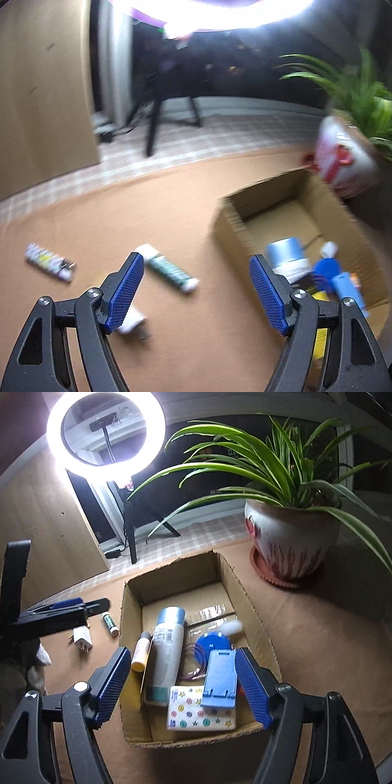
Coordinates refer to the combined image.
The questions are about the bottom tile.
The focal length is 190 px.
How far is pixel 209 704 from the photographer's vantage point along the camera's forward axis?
0.543 feet

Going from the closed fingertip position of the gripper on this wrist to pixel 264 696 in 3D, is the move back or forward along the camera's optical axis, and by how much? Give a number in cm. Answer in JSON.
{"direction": "back", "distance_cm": 5.9}

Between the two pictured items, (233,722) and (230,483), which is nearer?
(233,722)

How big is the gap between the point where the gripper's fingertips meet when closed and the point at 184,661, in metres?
0.136

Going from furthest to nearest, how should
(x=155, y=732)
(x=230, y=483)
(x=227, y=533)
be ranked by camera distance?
(x=230, y=483), (x=227, y=533), (x=155, y=732)

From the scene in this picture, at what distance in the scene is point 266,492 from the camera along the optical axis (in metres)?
0.256

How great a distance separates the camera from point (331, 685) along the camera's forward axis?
0.567 feet

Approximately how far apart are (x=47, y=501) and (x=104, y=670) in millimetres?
511

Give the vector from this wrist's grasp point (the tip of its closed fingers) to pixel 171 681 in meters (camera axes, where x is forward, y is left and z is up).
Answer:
(0.084, 0.020, -0.071)

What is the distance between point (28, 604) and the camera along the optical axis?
1.600 ft

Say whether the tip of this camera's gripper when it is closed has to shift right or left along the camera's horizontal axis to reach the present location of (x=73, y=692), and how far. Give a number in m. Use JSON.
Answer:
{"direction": "left", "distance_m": 0.045}

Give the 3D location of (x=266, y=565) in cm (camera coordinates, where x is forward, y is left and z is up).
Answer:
(31.6, -12.7, 4.1)

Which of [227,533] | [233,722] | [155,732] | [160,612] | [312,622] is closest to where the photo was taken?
[233,722]

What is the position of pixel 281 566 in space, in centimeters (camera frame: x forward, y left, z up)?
(27.1, -13.5, 3.5)

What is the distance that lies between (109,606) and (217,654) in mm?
150

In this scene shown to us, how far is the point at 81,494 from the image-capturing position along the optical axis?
0.437 meters

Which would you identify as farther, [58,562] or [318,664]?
[58,562]

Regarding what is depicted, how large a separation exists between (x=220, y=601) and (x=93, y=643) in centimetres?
25.5

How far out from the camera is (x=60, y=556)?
0.429 m

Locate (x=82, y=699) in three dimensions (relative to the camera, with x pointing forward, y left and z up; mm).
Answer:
(58, 48, -47)

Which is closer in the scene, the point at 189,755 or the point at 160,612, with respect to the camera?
the point at 189,755

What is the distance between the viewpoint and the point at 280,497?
0.216 m

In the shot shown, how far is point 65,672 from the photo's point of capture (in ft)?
0.900

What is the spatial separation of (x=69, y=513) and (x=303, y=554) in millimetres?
515

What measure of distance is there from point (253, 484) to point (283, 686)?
30.8cm

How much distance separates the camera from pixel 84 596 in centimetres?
42.4

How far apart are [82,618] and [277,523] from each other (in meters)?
0.252
